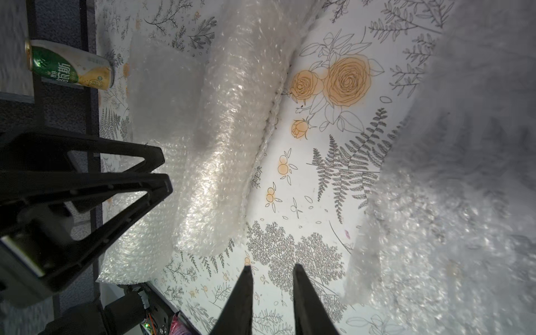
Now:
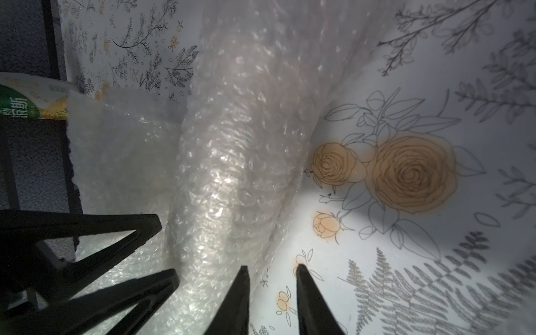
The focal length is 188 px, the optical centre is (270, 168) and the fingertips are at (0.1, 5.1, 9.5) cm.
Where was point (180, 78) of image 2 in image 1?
[200, 42]
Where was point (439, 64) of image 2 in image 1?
[360, 12]
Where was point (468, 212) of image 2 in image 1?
[376, 97]
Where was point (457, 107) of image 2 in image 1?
[370, 35]
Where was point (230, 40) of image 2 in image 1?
out of view
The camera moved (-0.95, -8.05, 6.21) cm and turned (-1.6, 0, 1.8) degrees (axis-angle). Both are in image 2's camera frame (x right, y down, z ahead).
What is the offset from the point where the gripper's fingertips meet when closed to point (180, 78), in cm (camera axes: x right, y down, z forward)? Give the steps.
Same point in image 1: (200, 42)
Lens distortion: small, but non-square pixels can throw off triangulation
Estimated depth ≈ 19.5 cm
Right of the camera ≈ -9.3 cm
Down from the camera ≈ -8.7 cm
From the fingertips = (right, down, depth) − fingertips = (-9.3, -8.7, 19.5) − (0.1, 5.1, 9.5) = (-9.4, -13.8, 10.0) cm
Is that point where the fingertips would close? no
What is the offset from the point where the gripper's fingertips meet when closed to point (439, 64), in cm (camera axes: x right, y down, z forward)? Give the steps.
Same point in image 1: (360, 12)
Lens distortion: small
With the camera's turn undone = (360, 12) rotated by (1.6, 0, -1.8) degrees = (357, 0)
Parallax in x = 357 − 439 = -82 px
Pixels from centre = 357 − 270 = 87 px
Depth = (focal length × move right − pixels from centre × move ahead) / parallax = (188 × (-0.95) − 87 × 6.21) / (-82) = (-178.6 − 540.27) / (-82) = -718.87 / (-82) = 8.8 cm
Right of the camera ≈ 7.9 cm
Down from the camera ≈ -4.6 cm
From the fingertips = (right, down, depth) − fingertips = (7.9, -4.6, 8.8) − (0.1, 5.1, 9.5) = (7.8, -9.7, -0.7) cm
Is that point where the fingertips would close? no
